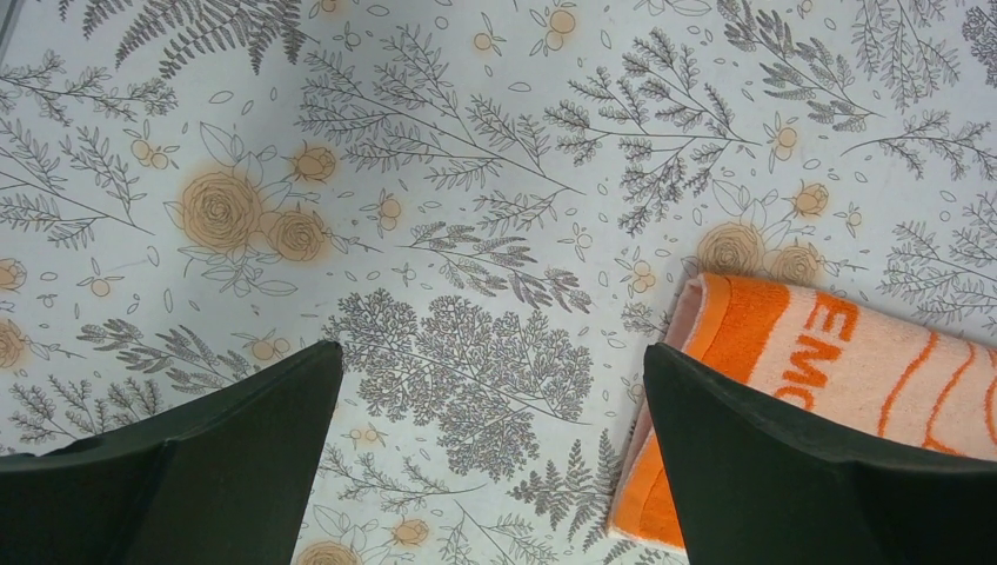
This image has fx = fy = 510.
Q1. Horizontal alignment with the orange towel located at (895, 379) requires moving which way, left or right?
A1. Right

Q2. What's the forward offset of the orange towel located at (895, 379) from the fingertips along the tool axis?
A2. About 0.068 m

